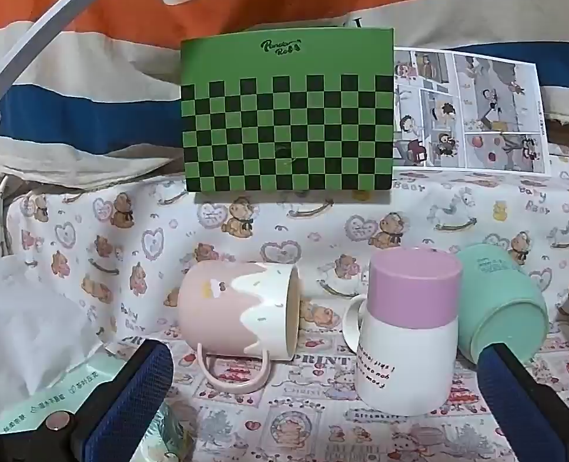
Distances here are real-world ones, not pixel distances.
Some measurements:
Q: Let me check the distance from pixel (539, 166) to pixel (306, 201).
A: It's about 30.6 centimeters.
Q: What's the length of the vector from pixel (127, 248) to pixel (342, 457)?
A: I get 28.8 centimeters.
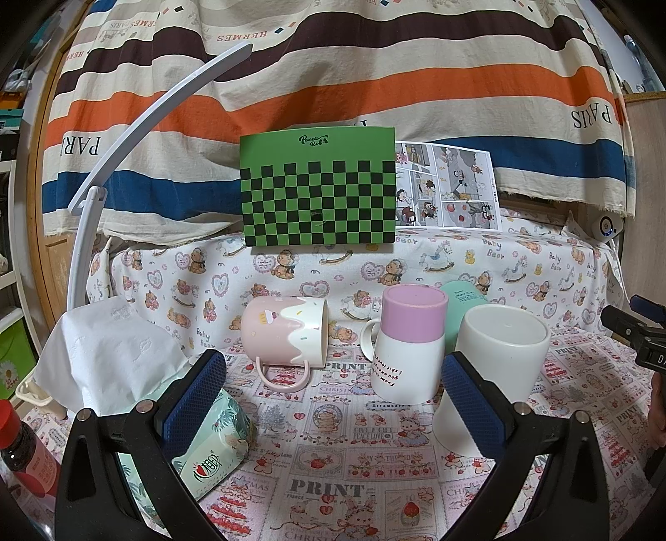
Q: Let me check the distance from pixel (250, 240) to pixel (275, 233).
A: It's about 3.2 centimeters.
Q: What's the length of the vector from pixel (323, 441) to pixel (232, 115)?
A: I get 42.2 centimeters.
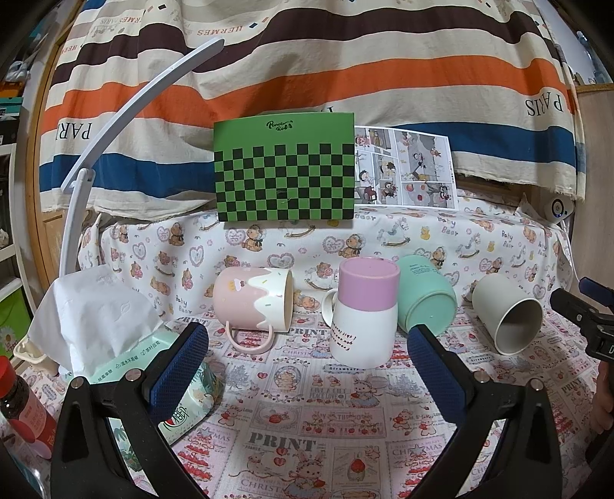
Q: Let me check the distance from pixel (329, 299) to pixel (369, 304).
A: It's about 10.2 centimeters.
Q: What's the length of the vector from pixel (467, 359) to pixel (171, 406)?
A: I get 30.0 centimeters.
